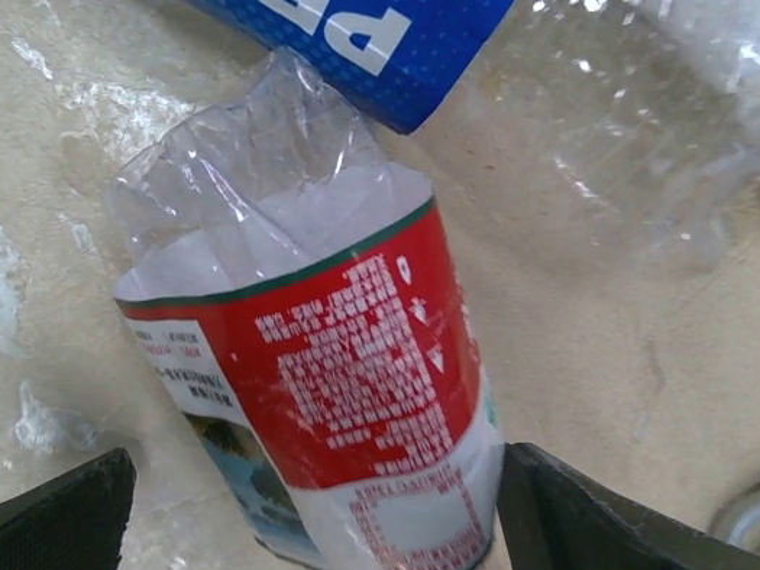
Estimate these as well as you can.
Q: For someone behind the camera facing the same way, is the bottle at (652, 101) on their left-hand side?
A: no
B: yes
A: A: no
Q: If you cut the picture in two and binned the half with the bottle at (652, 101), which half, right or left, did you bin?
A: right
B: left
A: A: right
